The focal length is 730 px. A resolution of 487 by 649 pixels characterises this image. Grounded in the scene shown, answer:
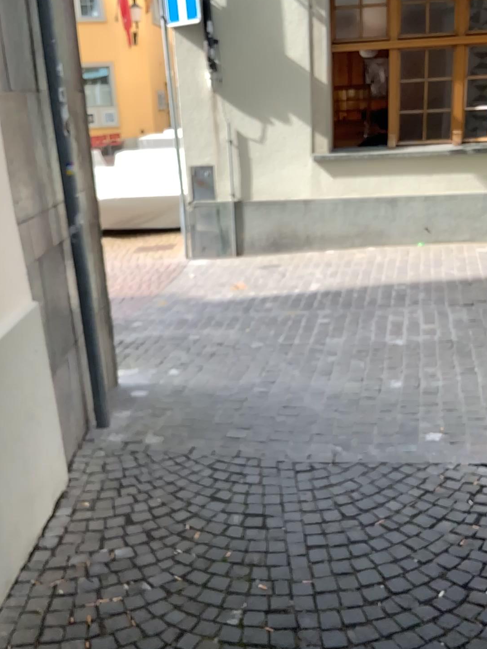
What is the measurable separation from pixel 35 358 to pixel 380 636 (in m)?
1.76

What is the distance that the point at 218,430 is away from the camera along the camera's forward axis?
156 inches

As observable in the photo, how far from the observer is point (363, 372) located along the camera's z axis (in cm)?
473

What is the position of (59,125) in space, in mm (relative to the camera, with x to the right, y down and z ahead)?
(-886, -956, 3570)

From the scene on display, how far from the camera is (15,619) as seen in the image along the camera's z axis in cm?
239

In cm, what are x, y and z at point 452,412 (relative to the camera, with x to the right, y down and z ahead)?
(114, 49, 397)

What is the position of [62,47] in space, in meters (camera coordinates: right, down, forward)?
(-0.85, -1.30, 3.51)

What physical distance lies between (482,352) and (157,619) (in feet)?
10.6

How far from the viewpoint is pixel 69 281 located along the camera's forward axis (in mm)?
3791

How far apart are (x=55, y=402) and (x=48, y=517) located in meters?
0.58

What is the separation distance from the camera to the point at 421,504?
3.05 metres

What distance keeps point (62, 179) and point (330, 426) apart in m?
1.89

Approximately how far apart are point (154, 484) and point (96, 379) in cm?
105

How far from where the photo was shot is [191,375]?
190 inches

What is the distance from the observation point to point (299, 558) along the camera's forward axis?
2726mm

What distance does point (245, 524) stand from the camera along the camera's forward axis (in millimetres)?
2986

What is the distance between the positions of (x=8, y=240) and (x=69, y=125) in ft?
3.23

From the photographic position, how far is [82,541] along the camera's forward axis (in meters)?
2.88
